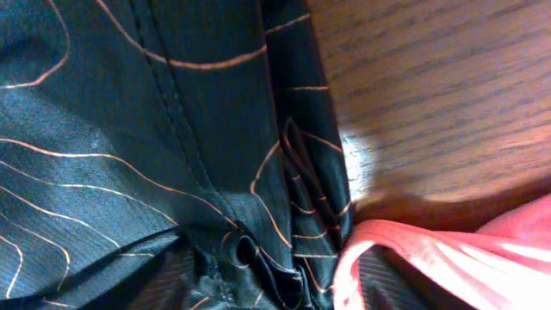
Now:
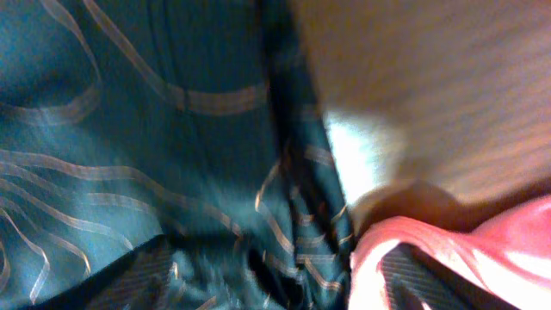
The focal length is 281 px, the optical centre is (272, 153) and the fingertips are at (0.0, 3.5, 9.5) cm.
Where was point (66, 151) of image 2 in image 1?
[36, 133]
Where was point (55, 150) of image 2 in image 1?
[24, 131]
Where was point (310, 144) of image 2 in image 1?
[316, 128]
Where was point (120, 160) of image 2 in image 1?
[98, 145]
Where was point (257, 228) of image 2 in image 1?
[251, 221]
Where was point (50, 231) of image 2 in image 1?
[24, 225]
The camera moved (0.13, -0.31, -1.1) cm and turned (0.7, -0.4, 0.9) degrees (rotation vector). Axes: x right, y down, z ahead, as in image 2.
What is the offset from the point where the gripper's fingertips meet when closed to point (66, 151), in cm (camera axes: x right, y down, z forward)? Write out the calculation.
Match in image 1: (36, 133)
Lens distortion: small
With the camera's turn undone = (36, 133) rotated by (-0.7, 0.4, -0.9) degrees = (39, 140)
Parallax in x = 39 - 66 = -27 px
Pixels from centre = 39 - 272 = -233 px
Depth = (focal length * move right - pixels from centre * move ahead) / parallax = (281 * 0.13 - (-233) * (-1.1)) / (-27) = (36.53 - 256.3) / (-27) = -219.77 / (-27) = 8.1 cm
Right of the camera = (x - centre x) * depth / focal length = (66 - 272) * 8.1 / 281 = -5.9 cm
Down from the camera = (y - centre y) * depth / focal length = (151 - 153) * 8.1 / 281 = -0.1 cm
Offset = (right, down, depth) - fingertips = (-5.9, -0.1, 8.1) - (0.0, 3.5, 9.5) = (-5.9, -3.6, -1.4) cm
Would closing now pinch that exact spot? no
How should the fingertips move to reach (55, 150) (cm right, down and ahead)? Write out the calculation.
Match in image 1: (24, 131)
Lens distortion: small
With the camera's turn undone = (24, 131) rotated by (-0.7, 0.4, -0.9) degrees = (27, 138)
Parallax in x = 27 - 55 = -28 px
Pixels from centre = 27 - 272 = -245 px
Depth = (focal length * move right - pixels from centre * move ahead) / parallax = (281 * 0.13 - (-245) * (-1.1)) / (-28) = (36.53 - 269.5) / (-28) = -232.97 / (-28) = 8.3 cm
Right of the camera = (x - centre x) * depth / focal length = (55 - 272) * 8.3 / 281 = -6.4 cm
Down from the camera = (y - centre y) * depth / focal length = (150 - 153) * 8.3 / 281 = -0.1 cm
Offset = (right, down, depth) - fingertips = (-6.4, -0.1, 8.3) - (0.0, 3.5, 9.5) = (-6.4, -3.6, -1.2) cm
Would closing now pinch that exact spot? no
